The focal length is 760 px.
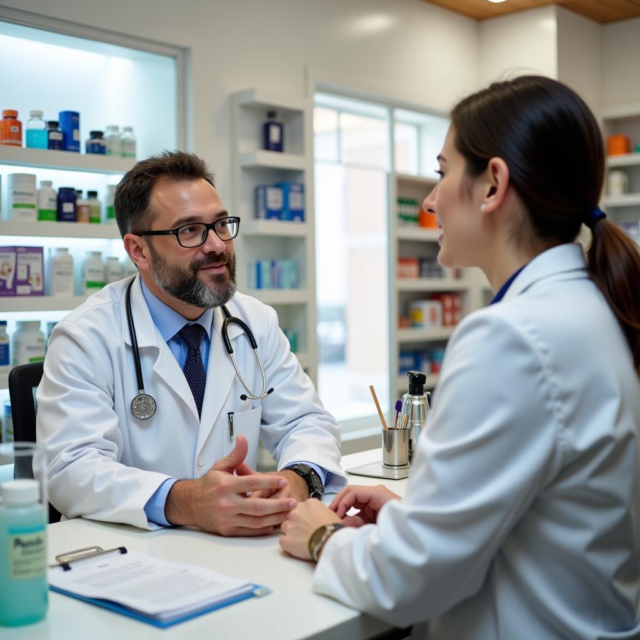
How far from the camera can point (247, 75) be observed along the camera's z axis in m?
3.78

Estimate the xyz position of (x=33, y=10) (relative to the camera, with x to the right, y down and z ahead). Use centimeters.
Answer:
(-111, -120, 296)

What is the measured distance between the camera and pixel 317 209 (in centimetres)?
434

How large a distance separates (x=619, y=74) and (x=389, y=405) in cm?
276

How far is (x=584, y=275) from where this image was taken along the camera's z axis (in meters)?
1.13

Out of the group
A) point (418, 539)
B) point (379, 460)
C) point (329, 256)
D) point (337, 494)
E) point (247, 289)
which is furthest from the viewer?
point (329, 256)

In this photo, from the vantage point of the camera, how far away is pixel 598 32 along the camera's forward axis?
17.1 feet

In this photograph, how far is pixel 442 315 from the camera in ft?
16.4

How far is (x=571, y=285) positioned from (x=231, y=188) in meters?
2.78

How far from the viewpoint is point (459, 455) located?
962mm

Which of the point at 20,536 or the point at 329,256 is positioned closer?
the point at 20,536

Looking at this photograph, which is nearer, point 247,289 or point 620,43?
point 247,289

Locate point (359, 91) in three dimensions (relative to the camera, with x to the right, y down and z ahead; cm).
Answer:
(22, -130, 434)

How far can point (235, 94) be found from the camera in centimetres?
369

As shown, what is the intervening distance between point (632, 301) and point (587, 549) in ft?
1.17

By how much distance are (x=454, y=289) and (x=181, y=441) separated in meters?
3.46

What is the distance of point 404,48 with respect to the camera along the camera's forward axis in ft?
15.3

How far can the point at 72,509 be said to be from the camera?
1545mm

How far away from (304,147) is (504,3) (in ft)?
6.08

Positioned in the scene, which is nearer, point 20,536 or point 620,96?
point 20,536

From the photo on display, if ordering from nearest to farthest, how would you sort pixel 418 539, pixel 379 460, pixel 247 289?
pixel 418 539 < pixel 379 460 < pixel 247 289

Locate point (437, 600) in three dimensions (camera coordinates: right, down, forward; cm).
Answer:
(16, 37, 101)

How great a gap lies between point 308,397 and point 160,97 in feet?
6.90
